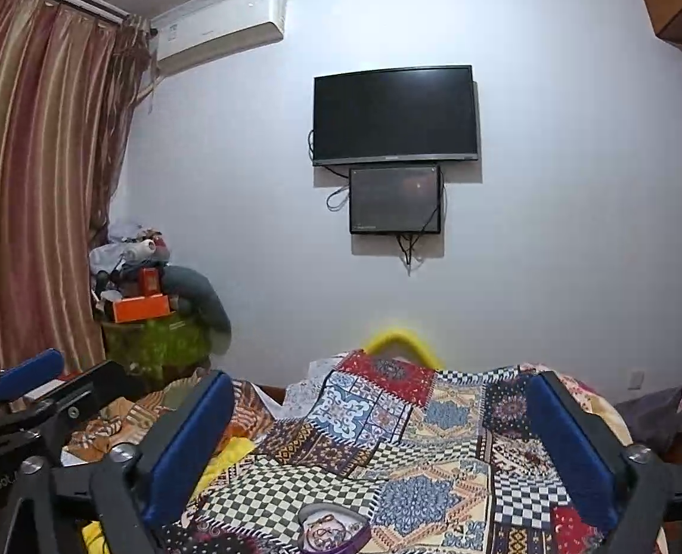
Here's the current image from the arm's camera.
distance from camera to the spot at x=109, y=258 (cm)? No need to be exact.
Approximately 175 cm.
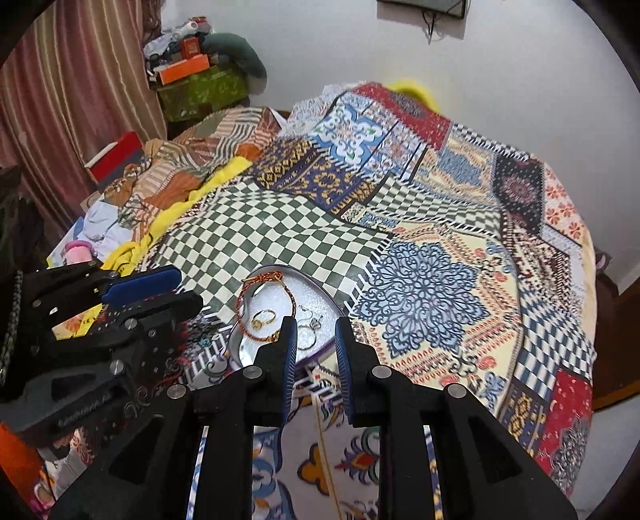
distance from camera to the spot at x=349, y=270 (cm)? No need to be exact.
Approximately 25 cm.
